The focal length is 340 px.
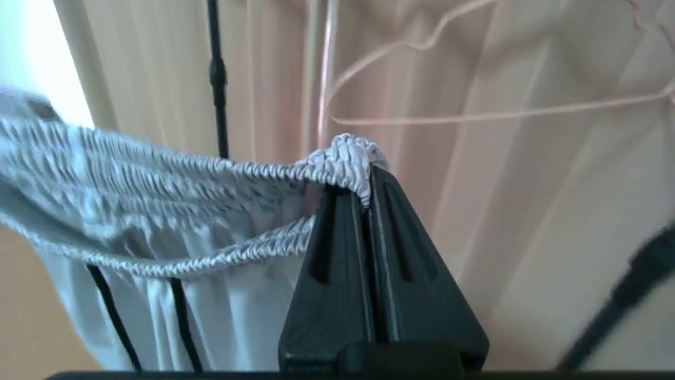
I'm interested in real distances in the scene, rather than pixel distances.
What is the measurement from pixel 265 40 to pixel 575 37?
20.88 inches

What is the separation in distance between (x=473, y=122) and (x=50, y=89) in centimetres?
154.9

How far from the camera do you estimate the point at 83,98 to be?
1219 millimetres

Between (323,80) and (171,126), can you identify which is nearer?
(323,80)

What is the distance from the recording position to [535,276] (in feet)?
2.203

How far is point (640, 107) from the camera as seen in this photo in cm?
45.5

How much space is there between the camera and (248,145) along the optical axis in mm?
921

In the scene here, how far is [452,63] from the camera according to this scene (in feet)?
1.791

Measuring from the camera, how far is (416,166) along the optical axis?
2.224 ft

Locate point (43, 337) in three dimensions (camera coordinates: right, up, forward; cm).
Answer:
(-86.5, -43.2, 100.3)

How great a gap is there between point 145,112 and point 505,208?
1.045m

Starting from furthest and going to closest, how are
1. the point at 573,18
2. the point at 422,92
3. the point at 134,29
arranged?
the point at 134,29
the point at 422,92
the point at 573,18

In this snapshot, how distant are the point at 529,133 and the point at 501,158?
0.207 feet

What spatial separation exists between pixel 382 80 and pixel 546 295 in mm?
535

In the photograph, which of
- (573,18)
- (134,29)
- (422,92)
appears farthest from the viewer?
(134,29)

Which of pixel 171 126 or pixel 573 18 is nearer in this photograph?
pixel 573 18

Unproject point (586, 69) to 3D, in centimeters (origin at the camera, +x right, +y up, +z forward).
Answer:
(34.7, 16.9, 46.5)

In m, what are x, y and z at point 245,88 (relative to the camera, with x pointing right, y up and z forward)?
(-0.214, 0.246, 0.813)

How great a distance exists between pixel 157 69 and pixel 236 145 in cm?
28.7

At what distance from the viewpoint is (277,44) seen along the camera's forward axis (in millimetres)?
669

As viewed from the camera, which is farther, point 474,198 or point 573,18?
point 474,198

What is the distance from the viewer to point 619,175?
51.0cm

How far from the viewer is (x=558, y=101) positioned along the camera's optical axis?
19.82 inches
